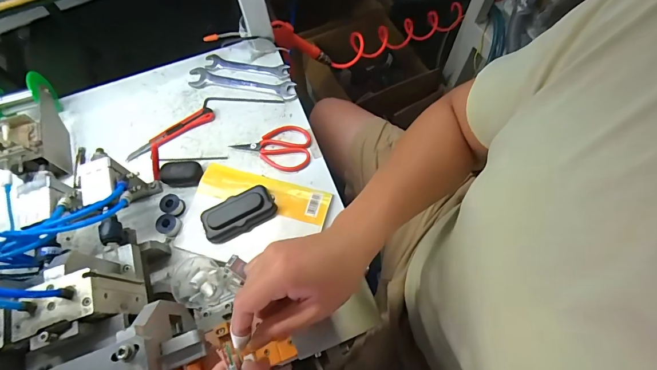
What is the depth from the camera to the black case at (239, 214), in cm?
50.9
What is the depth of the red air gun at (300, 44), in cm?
72.8
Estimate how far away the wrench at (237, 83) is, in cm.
61.1
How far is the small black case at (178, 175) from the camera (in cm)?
53.9
